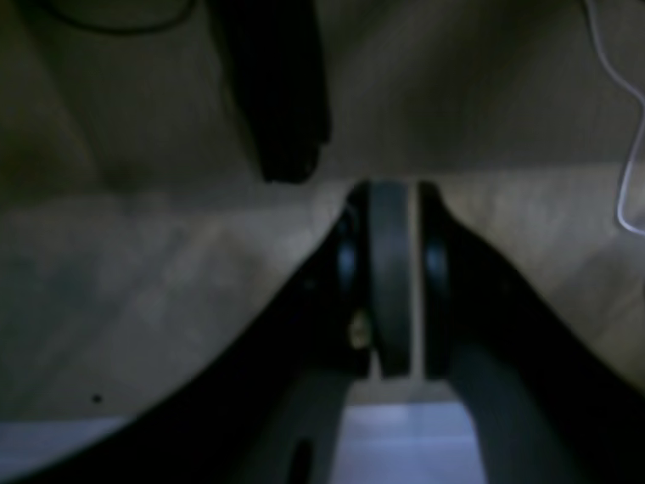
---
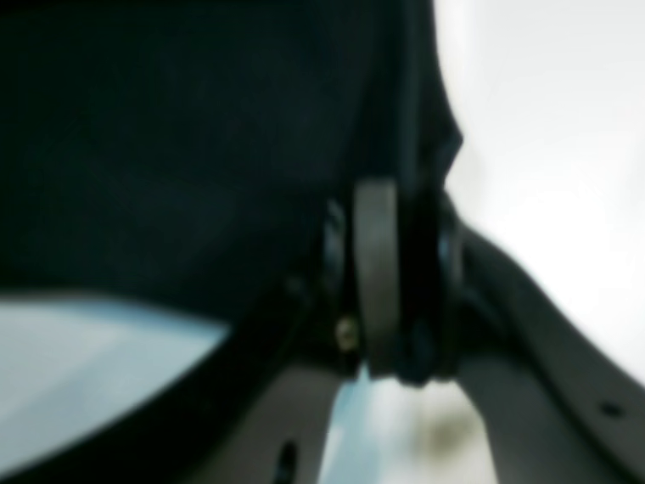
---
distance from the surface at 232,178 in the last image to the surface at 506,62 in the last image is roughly 3.2 in
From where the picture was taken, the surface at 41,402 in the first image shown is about 45.3 in away.
